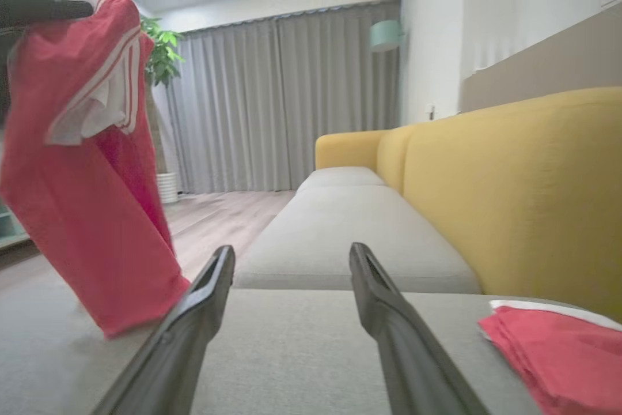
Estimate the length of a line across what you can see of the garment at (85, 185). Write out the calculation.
Actual size ≈ 33.6 cm
Opposite edges: (60, 21), (109, 336)
Size in the image = √((109 − 60)² + (336 − 21)²) = 319 px
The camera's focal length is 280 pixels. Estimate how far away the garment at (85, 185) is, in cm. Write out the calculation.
Depth = focal length × actual size / size in the image = 280 × 33.6 / 319 = 29.5 cm
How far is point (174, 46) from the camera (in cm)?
307.5
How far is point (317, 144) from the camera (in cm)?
283.3
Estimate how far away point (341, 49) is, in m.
3.268
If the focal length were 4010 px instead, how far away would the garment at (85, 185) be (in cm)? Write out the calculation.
Depth = focal length × actual size / size in the image = 4010 × 33.6 / 319 = 422.4 cm
